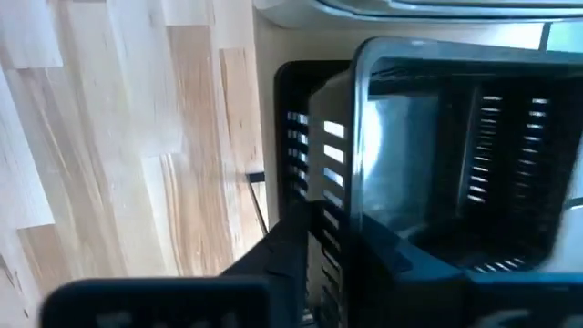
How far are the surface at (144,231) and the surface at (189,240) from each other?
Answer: ~4.9cm.
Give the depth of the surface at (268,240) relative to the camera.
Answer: ~7.5cm.
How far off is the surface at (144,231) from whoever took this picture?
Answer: ~31.7cm.
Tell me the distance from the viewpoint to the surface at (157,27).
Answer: ~26.7cm.
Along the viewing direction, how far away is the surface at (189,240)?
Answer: ~33.4cm.
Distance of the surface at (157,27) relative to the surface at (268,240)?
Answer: ~26.9cm.
